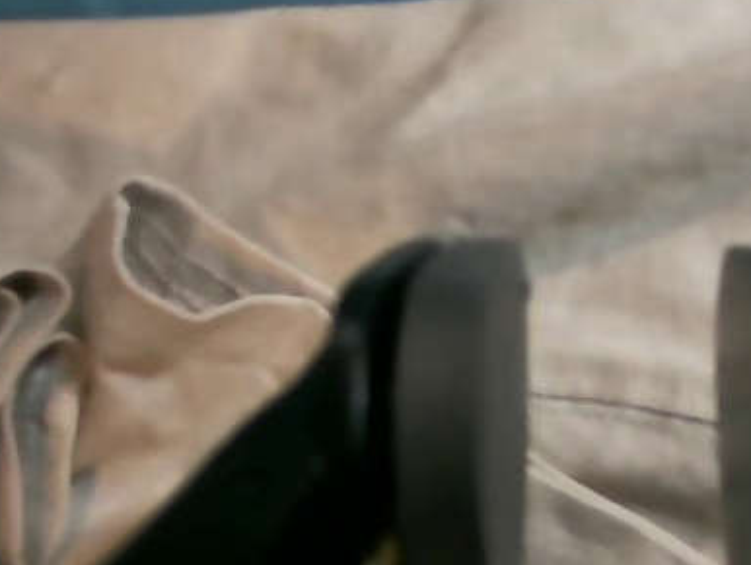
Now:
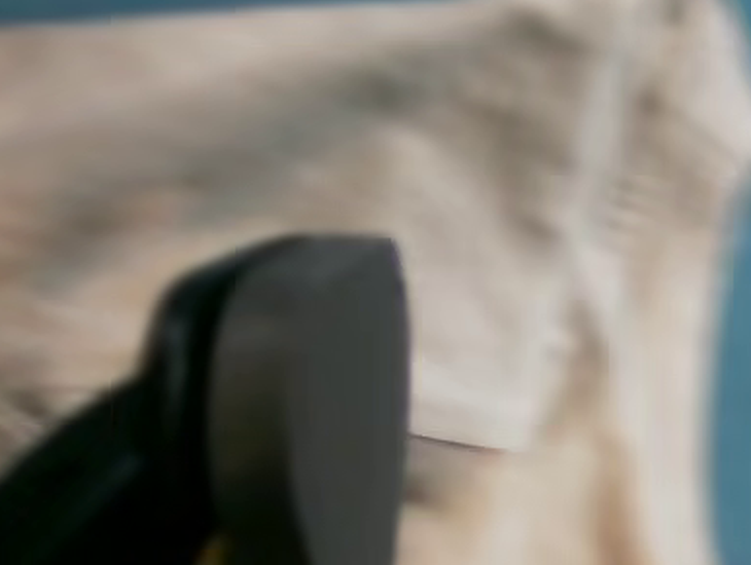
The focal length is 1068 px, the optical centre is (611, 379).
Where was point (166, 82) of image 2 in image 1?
[661, 66]
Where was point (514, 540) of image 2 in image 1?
out of view
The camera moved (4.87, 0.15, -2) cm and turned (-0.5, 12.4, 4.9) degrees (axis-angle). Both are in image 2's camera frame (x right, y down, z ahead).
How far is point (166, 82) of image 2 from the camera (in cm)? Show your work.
Match in image 1: (661, 66)
Lens distortion: small
With the camera's turn undone = (661, 66) rotated by (0.5, -12.4, -4.9) degrees = (400, 58)
Disparity in x = 400 - 166 = 234 px
Pixels from centre = 400 - 611 = -211 px
Depth = (focal length * move right - pixels from centre * move ahead) / disparity = (1068 * 4.87 - (-211) * (-2)) / 234 = (5201.16 - 422) / 234 = 4779.16 / 234 = 20.4 cm
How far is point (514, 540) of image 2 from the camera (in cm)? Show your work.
Match in image 1: out of view, so can't triangulate
Estimated depth: about 20.8 cm
